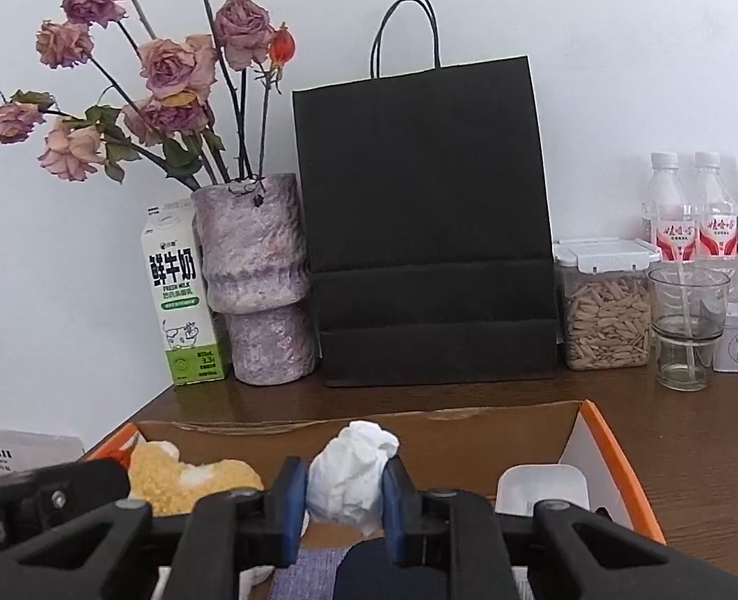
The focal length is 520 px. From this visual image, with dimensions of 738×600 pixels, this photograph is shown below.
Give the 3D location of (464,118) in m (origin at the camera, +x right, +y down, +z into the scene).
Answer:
(0.094, -0.178, 0.479)

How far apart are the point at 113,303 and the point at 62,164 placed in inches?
13.50

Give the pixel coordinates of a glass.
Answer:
(686, 323)

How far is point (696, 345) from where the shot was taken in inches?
16.85

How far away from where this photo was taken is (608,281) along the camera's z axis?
482 mm

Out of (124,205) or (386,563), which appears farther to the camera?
(124,205)

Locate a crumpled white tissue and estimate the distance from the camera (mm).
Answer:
(350, 474), 121 mm

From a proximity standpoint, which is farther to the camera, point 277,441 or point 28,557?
point 277,441

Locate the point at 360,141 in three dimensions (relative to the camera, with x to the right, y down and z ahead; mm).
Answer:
(-8, -162, 514)

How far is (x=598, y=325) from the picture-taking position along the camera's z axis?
0.496m

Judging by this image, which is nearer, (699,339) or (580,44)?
(699,339)

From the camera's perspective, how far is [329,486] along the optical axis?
120mm

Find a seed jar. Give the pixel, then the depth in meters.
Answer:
(606, 310), 0.489 meters

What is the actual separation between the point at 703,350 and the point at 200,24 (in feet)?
2.358

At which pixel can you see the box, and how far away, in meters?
(480, 425), 0.315 meters

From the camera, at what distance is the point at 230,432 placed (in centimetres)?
34.5

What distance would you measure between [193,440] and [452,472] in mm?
186

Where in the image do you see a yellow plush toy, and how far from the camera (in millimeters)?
(175,474), 259 millimeters

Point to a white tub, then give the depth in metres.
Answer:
[539,487], 0.206 metres

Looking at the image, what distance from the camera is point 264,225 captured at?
1.792 ft

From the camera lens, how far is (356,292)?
0.541 metres

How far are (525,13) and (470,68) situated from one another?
0.508 ft

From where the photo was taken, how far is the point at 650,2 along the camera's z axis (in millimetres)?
484
